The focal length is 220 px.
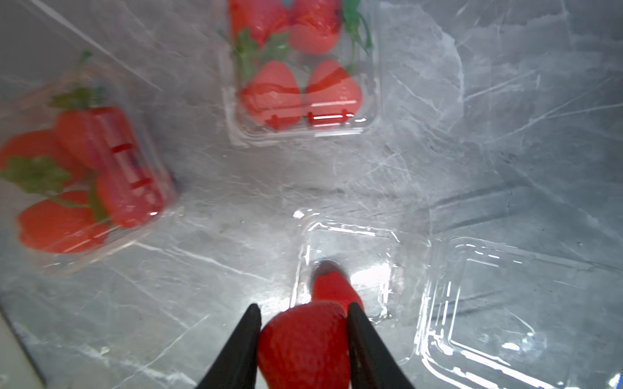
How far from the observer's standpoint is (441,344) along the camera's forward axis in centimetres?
19.7

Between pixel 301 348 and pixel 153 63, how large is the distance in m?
0.204

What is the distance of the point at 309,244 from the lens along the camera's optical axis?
0.601 ft

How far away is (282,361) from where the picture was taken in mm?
67

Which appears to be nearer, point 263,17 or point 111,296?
point 263,17

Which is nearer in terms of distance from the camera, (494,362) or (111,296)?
(111,296)

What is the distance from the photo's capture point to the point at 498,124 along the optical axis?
185 millimetres

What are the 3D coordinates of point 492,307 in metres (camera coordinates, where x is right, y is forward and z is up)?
(0.170, 0.197, -0.099)

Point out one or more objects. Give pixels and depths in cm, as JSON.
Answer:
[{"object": "open container", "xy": [343, 235], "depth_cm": 18.4}]

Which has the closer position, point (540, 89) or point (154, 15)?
point (154, 15)

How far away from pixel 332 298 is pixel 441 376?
0.460 ft

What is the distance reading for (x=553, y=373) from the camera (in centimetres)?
20.7

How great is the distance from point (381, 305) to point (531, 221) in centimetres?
15.1

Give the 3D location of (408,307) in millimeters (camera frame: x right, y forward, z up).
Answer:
(91, 193, -97)

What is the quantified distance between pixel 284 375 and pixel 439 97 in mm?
206

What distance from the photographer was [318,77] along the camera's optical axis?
0.463 ft

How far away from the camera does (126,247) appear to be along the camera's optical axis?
0.574ft

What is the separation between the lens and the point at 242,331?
6.9 cm
